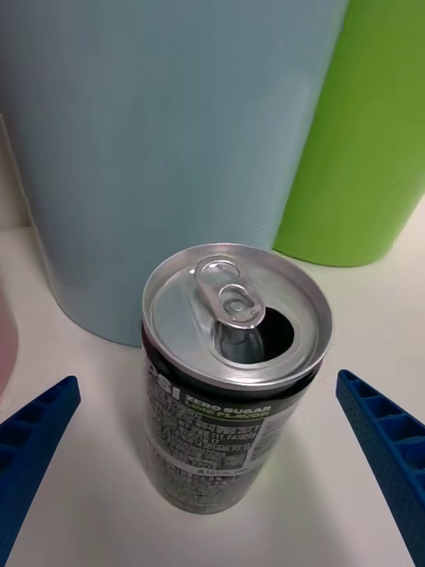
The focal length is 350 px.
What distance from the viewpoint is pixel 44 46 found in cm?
10.9

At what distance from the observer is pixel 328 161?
0.738 ft

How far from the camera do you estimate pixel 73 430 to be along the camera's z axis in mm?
168

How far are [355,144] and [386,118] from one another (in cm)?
2.1

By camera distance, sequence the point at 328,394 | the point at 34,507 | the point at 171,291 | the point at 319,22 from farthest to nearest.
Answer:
the point at 328,394 > the point at 34,507 > the point at 319,22 > the point at 171,291

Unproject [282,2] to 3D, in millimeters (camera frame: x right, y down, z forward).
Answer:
(22, -86, 105)

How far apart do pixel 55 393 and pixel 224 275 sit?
81 millimetres

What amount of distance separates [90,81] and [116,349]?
14.2cm

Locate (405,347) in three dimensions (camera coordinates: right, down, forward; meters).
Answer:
(0.128, 0.041, 0.227)

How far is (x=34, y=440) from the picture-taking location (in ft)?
0.34

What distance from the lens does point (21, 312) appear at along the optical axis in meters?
0.22

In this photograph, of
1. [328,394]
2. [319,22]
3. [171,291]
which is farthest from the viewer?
[328,394]

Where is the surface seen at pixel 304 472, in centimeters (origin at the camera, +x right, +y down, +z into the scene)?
(4.3, 8.8, 16.2)

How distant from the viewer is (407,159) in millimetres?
220

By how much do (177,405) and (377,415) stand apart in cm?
7.3

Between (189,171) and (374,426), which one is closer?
(374,426)

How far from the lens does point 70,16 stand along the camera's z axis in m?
0.10

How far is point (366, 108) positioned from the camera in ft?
0.65

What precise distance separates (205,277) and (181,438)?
0.05m

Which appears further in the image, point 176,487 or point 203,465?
point 176,487

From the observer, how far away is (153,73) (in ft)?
0.36

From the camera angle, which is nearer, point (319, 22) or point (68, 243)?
point (319, 22)
